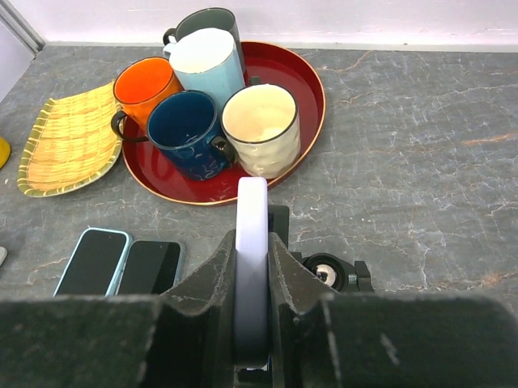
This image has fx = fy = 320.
With pixel x increasing to the right, is the phone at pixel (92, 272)'s x-coordinate minus the image centre's x negative or positive?
negative
If the image gets a direction arrow showing which way the phone must move to reach the gripper, does it point left or right?
right
